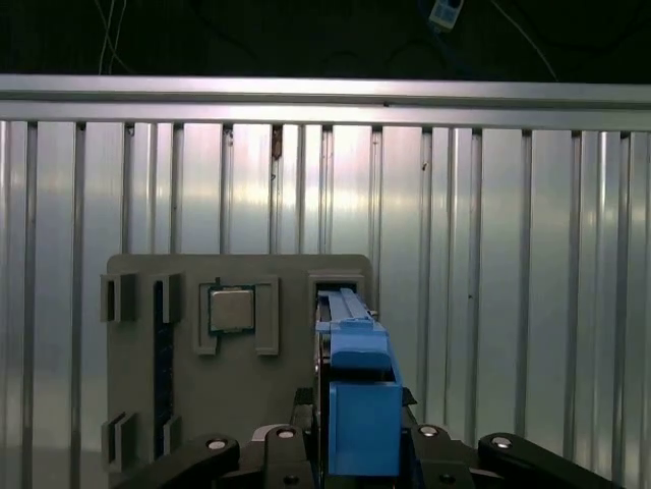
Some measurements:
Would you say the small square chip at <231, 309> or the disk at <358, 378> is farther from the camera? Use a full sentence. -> Of the two, the small square chip at <231, 309> and the disk at <358, 378>, the farther is the small square chip.
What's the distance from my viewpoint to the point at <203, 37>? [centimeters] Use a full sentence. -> The z-distance from the camera to the point at <203, 37> is 115 cm.
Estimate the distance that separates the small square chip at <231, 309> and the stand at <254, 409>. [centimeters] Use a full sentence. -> The actual distance between the small square chip at <231, 309> and the stand at <254, 409> is close to 8 cm.
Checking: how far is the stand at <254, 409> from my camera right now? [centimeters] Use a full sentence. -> In this image, the depth of the stand at <254, 409> is roughly 32 cm.
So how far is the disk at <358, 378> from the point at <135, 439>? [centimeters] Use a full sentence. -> Measured point to point, the disk at <358, 378> and the point at <135, 439> are 28 cm apart.
